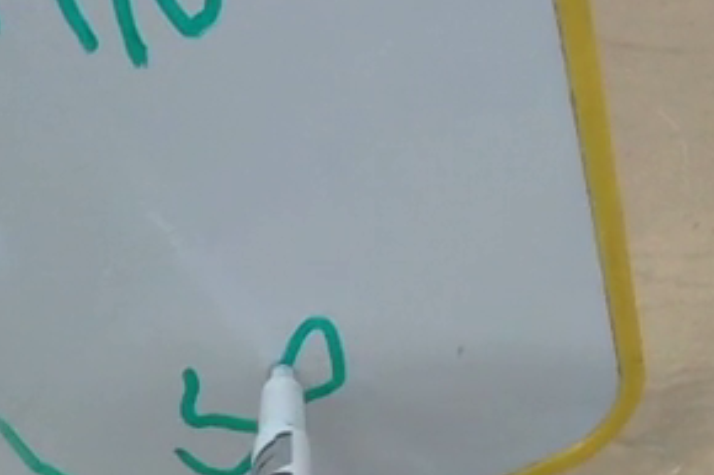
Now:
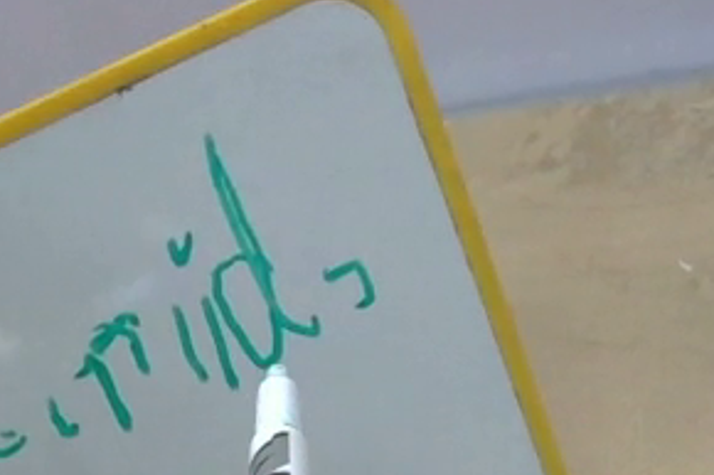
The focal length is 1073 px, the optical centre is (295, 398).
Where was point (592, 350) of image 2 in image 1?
[627, 55]
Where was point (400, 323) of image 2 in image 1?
out of view
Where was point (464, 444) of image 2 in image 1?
[504, 173]
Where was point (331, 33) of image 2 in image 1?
out of view
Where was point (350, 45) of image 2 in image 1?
out of view
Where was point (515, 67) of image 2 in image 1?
out of view
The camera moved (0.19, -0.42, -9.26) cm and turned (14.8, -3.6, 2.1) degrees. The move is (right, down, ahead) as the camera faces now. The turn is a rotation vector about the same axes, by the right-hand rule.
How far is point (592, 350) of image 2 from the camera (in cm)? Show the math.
In image 1: (627, 55)
Lens distortion: small
Corrected for the turn = (627, 55) rotated by (-14.8, 3.6, -2.1) degrees = (677, 327)
Parallax in x = 677 − 592 = 85 px
Pixels from centre = 677 − 295 = 382 px
Depth = (focal length × move right − pixels from centre × move ahead) / parallax = (1073 × 0.19 − 382 × (-9.26)) / 85 = (203.87 − (-3537.32)) / 85 = 3741.19 / 85 = 44.0 cm
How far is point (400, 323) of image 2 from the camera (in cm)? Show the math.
In image 1: out of view, so can't triangulate
Estimated depth ≈ 24.9 cm
